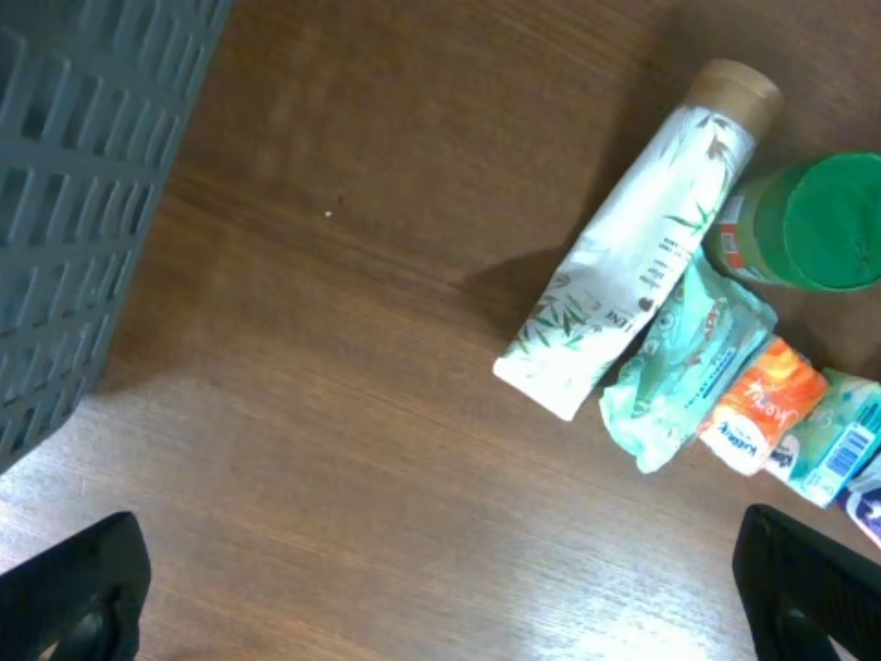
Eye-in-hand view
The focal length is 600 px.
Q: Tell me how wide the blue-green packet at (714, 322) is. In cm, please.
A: 5.5
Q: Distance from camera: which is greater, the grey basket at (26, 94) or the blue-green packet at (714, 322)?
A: blue-green packet
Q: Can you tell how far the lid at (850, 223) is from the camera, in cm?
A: 28.0
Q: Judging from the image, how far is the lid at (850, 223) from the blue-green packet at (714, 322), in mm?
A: 80
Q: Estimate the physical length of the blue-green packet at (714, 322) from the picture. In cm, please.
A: 11.8
